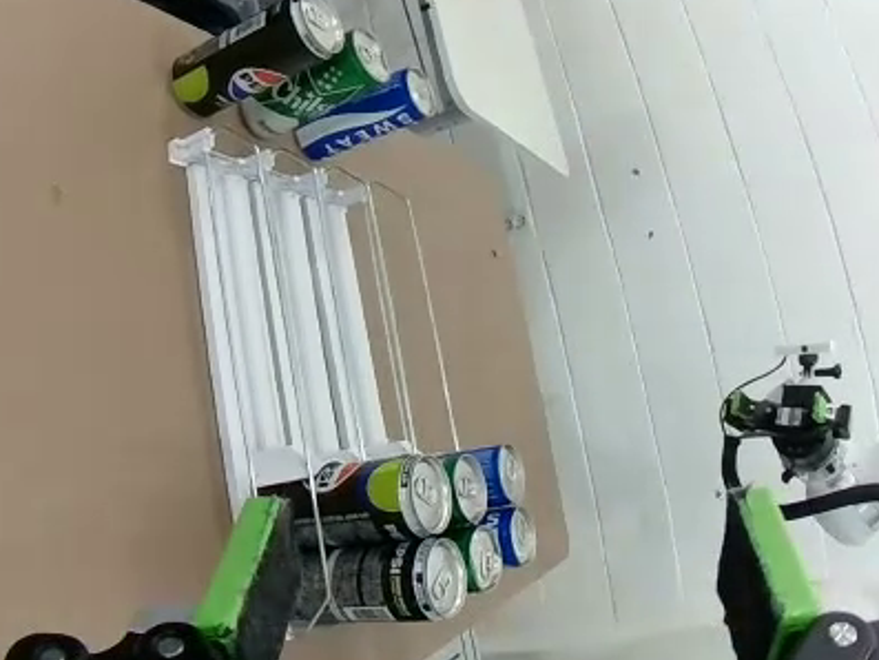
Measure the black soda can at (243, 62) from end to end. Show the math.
Actual size ≈ 14.2 cm
Edge pixels: (177, 99), (334, 13)
Apparent size = sqrt((334 - 177)^2 + (99 - 13)^2) = 179 px
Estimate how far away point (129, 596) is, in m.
0.450
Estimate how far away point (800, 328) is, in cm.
174.1
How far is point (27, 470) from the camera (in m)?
0.418
